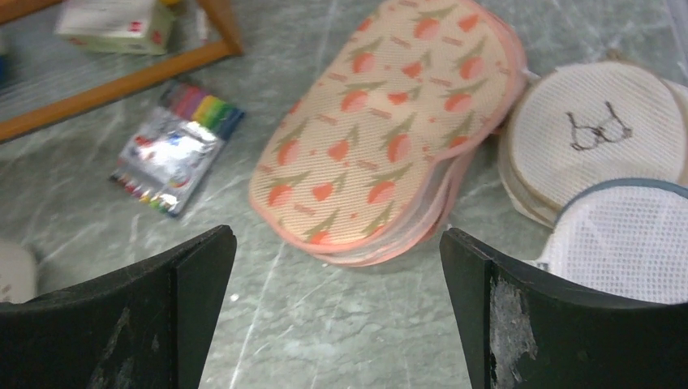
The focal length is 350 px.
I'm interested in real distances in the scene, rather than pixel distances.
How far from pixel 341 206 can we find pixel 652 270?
238mm

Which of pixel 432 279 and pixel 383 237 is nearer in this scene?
pixel 383 237

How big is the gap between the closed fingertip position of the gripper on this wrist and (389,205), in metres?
0.174

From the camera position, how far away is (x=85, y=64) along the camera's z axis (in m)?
0.443

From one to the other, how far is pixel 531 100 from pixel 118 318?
363mm

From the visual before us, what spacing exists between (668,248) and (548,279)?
0.220 metres

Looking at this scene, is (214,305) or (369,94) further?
(369,94)

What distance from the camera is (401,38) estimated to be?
37.8 centimetres

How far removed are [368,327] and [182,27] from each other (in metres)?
0.417

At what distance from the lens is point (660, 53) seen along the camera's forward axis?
371 millimetres

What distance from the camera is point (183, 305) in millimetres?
105

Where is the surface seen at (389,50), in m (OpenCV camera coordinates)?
(0.042, -0.152, 0.374)

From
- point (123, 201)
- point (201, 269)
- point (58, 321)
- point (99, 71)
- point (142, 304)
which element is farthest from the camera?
point (99, 71)

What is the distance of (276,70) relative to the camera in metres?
0.414

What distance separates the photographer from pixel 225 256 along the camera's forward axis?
13.9 centimetres

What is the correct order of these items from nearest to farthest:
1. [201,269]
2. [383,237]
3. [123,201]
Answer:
[201,269] → [383,237] → [123,201]

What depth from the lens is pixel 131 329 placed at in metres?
0.080

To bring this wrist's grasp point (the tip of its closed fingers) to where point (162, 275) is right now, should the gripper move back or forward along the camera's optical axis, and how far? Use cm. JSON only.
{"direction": "back", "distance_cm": 5.5}

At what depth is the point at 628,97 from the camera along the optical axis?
327mm

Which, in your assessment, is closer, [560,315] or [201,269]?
[560,315]

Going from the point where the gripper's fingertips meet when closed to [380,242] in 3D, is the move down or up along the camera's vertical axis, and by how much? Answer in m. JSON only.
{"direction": "down", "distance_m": 0.026}

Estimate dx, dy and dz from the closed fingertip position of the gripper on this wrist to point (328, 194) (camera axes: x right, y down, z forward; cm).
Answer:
(-1.6, -1.7, 19.4)

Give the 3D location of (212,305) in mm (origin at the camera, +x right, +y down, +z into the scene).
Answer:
(-49, 40, 125)

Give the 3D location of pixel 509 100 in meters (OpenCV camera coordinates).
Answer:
(0.153, -0.088, 0.336)

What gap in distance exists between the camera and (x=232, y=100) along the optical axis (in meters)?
0.410

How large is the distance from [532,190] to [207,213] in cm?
32.9

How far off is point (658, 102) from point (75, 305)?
17.26 inches
